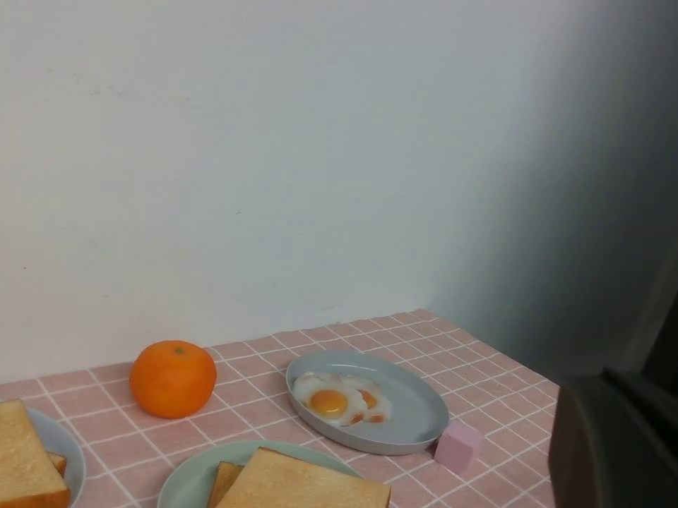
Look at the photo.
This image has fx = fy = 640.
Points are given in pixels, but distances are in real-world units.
I want to know how far the point at <231, 151> is from the point at <429, 178>. -> The point at <429, 178> lies at a distance from the point at <231, 151> of about 333 mm.
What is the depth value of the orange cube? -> No orange cube in view, so I can't say.
Need depth of the orange from the camera. -> From where the picture was taken, the orange is about 578 mm away.
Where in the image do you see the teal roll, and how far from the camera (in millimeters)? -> There isn't a teal roll in this view.
What's the depth to the point at <341, 438>? -> In this image, the depth of the point at <341, 438> is roughly 635 mm.
